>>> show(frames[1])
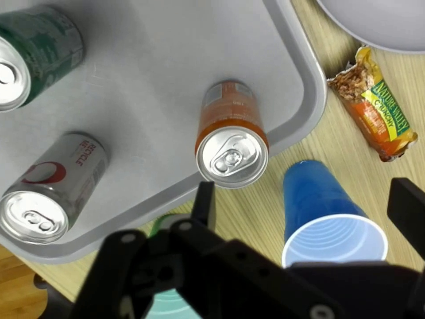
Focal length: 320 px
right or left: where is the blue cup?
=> right
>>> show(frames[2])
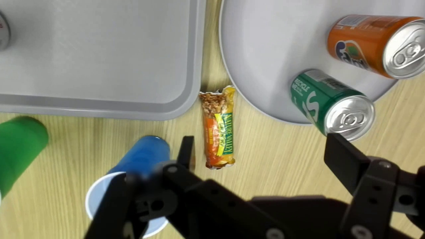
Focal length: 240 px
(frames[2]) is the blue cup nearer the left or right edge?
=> left
